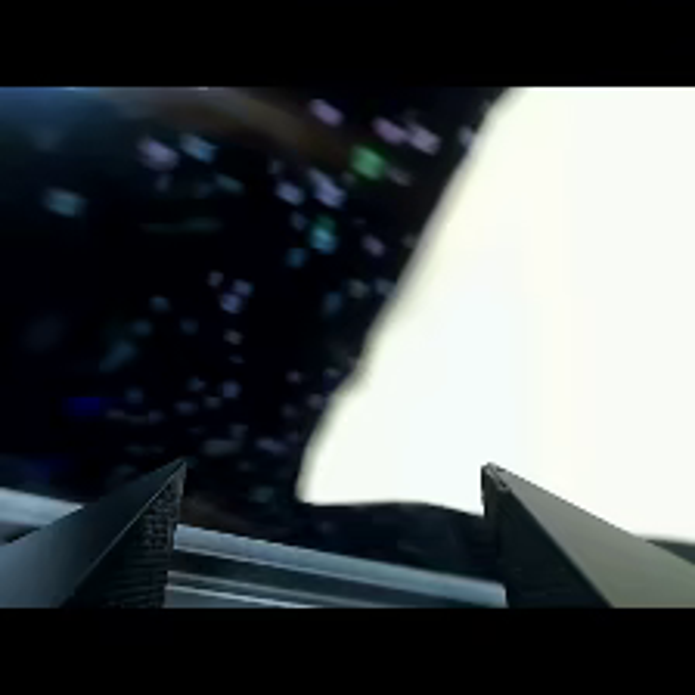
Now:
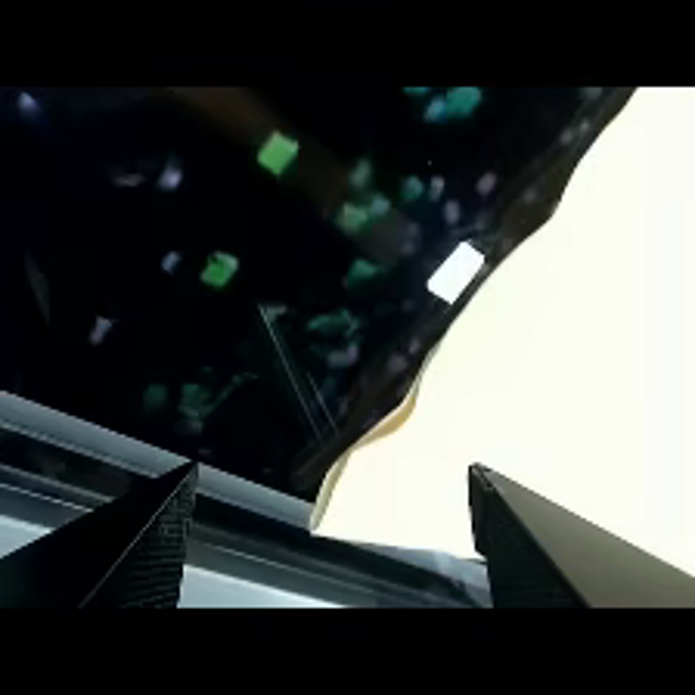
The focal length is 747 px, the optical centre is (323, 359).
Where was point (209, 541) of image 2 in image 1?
[212, 590]
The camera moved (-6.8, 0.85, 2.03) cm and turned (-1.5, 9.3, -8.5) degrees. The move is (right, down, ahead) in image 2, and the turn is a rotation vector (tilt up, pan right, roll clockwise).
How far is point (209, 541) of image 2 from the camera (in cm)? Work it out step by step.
Match in image 1: (212, 590)
Lens distortion: small
Corrected for the turn = (212, 590) rotated by (1.5, -9.3, 8.5) degrees = (52, 549)
Parallax in x = 52 - 209 = -157 px
Pixels from centre = 52 - 323 = -271 px
Depth = (focal length × move right - pixels from centre × move ahead) / parallax = (747 × (-6.8) - (-271) × 2.03) / (-157) = (-5079.6 - (-550.13)) / (-157) = -4529.47 / (-157) = 28.9 cm
